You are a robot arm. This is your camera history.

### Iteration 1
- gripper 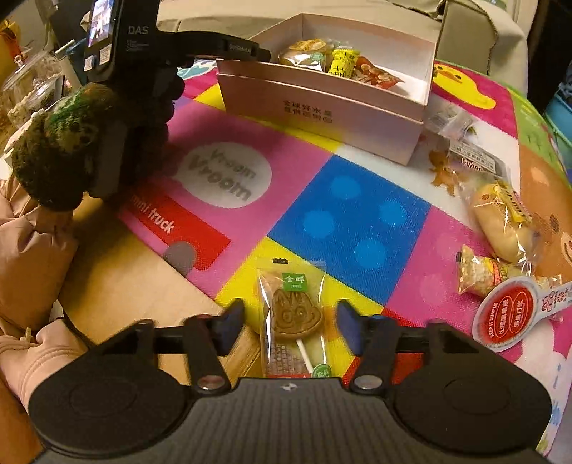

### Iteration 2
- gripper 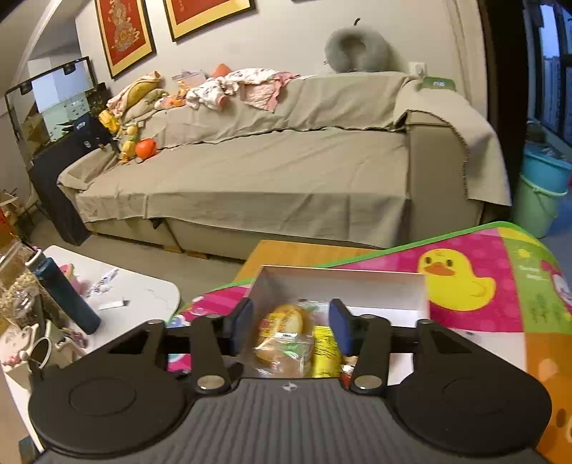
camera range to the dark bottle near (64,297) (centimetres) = 45.0
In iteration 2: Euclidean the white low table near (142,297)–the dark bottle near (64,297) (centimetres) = 21.2
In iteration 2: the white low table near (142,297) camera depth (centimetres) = 59.4
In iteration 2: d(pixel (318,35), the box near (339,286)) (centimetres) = 144.3
